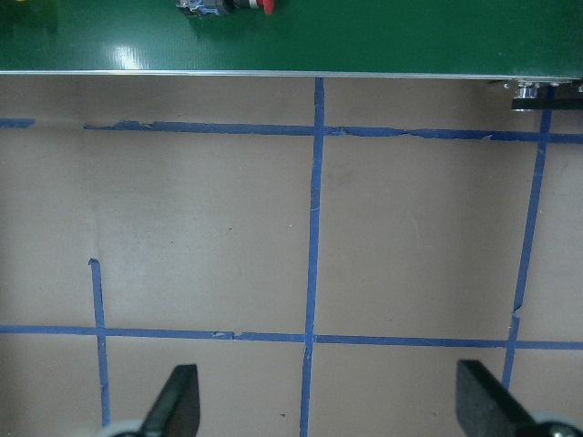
The estimated depth of pixel (235, 193) from the camera is 46.0 centimeters.
A straight line from pixel (235, 193) to pixel (168, 80) would be 13.6 centimeters long.
Measured from the camera, pixel (375, 209) is 46.3 centimeters away.
